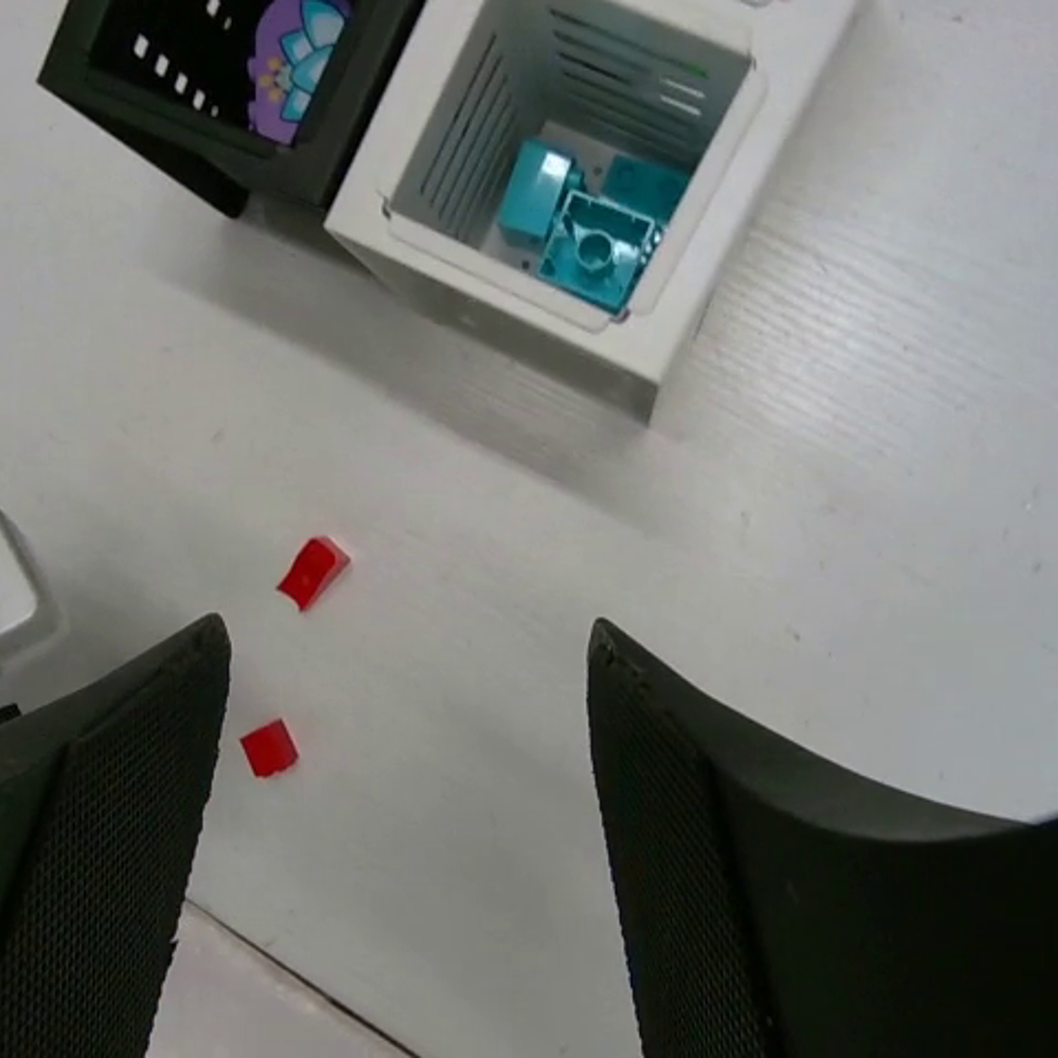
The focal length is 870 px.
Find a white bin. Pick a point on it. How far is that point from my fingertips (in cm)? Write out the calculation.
Where the fingertips would meet: at (404, 638), depth ≈ 14.9 cm
White bin: at (697, 87), depth ≈ 25.0 cm
Forward = object depth − fingertip depth = 25.0 − 14.9 = 10.1 cm
Right of the fingertips ≈ 8.1 cm
Down from the fingertips ≈ -14.9 cm
Distance = √(forward² + right² + down²) = √(10.1² + 8.1² + (-14.9)²) = 19.7 cm
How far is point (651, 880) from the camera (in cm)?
10.1
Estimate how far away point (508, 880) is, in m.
0.377
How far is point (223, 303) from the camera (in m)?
0.396
